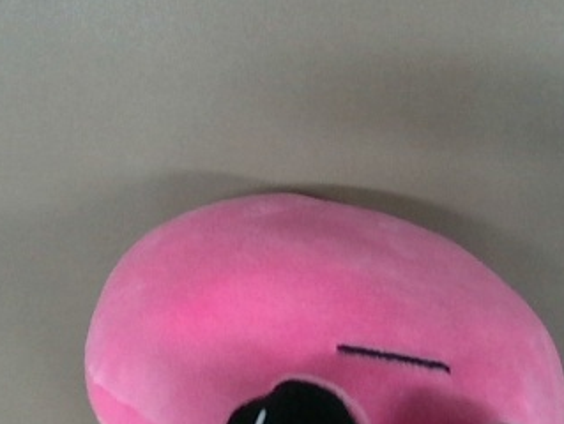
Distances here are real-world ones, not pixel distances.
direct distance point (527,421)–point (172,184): 18.7 cm
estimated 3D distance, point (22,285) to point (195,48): 13.8 cm
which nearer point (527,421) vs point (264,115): Point (527,421)
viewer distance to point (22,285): 32.8 cm
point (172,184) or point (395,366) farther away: Point (172,184)
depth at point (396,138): 30.7 cm
